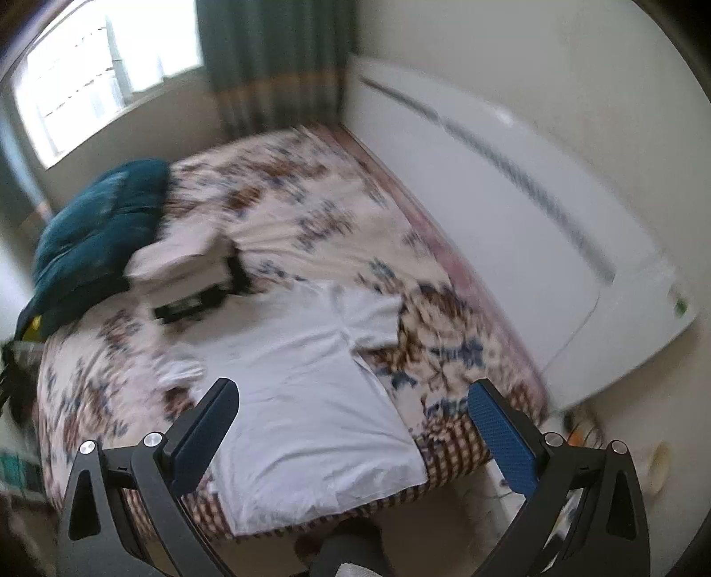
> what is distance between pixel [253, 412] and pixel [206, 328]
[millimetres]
The Euclidean distance from pixel [253, 412] to pixel [206, 328] measures 288 millimetres.
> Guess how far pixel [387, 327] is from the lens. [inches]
In this image, the depth of pixel [387, 327] is roughly 27.6 inches.
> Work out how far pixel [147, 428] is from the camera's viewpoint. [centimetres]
The camera is separated from pixel [147, 428] by 50.8 centimetres.
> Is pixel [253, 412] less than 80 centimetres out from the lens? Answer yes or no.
Yes
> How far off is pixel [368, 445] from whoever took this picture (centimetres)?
In camera coordinates, pixel [368, 445] has a depth of 52.9 centimetres.
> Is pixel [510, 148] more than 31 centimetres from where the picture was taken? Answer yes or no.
Yes
